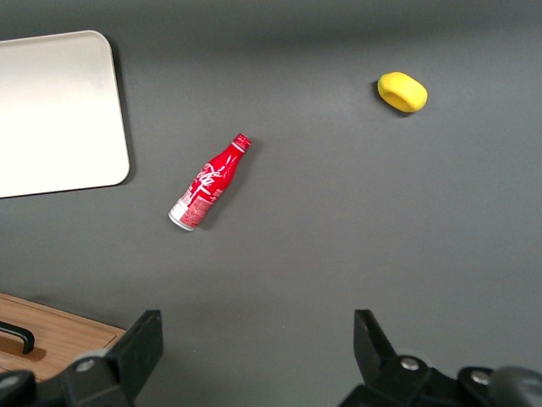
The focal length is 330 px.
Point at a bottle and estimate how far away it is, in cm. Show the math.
Pixel: (217, 173)
Endpoints: (178, 225), (245, 137)
Span in pixels = √((245 - 178)² + (225 - 137)²) = 111 px
Real span ≈ 18.7 cm
Distance from the camera = focal length · real span / span in pixels = 330 · 18.7 / 111 = 55.6 cm
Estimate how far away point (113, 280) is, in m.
0.618
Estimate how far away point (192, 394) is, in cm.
63.8
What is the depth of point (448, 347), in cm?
61.8
